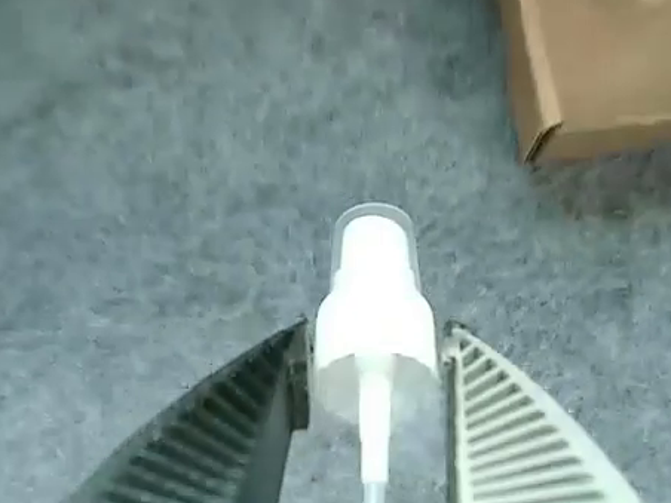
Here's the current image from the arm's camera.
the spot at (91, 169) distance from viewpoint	9.9 in
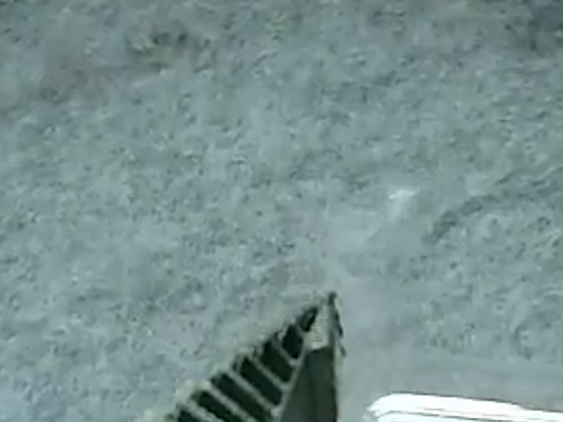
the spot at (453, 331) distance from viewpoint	8.0 in
